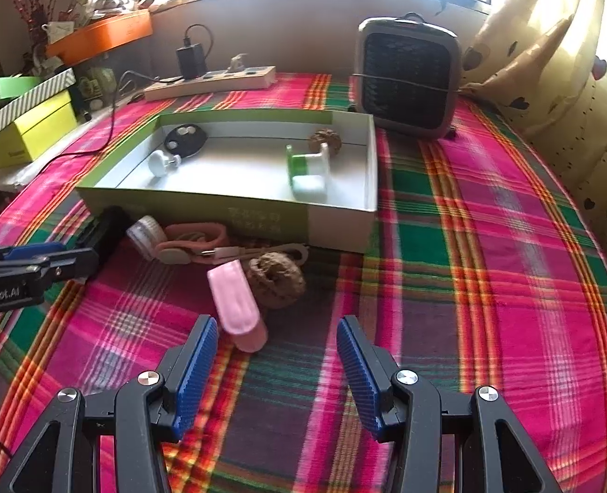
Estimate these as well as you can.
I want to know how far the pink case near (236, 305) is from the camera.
13.1cm.
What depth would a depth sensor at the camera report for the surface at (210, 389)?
12.3cm.
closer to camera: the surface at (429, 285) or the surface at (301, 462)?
The surface at (301, 462).
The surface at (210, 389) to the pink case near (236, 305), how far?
4.5cm.
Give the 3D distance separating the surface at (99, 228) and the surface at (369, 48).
30.1cm.
